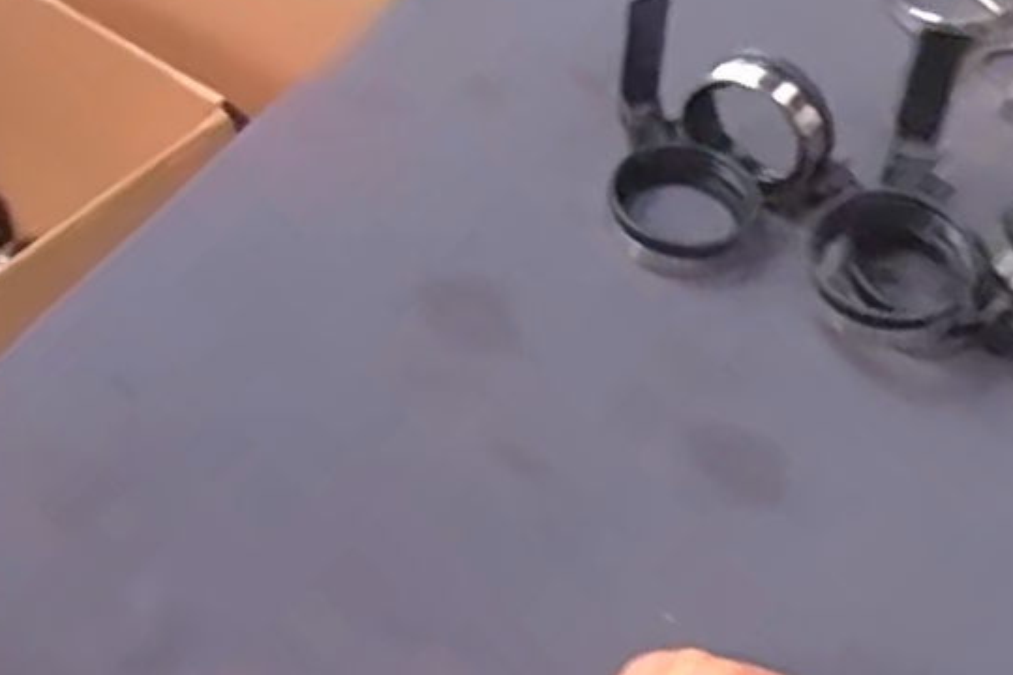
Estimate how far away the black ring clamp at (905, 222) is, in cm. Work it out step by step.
Endpoints: (922, 25), (942, 343)
True size ≈ 14.1 cm
Apparent size = sqrt((942 - 922)^2 + (343 - 25)^2) = 319 px
Focal length ≈ 1200 px
Depth = focal length * true size / apparent size = 1200 * 14.1 / 319 = 53.0 cm
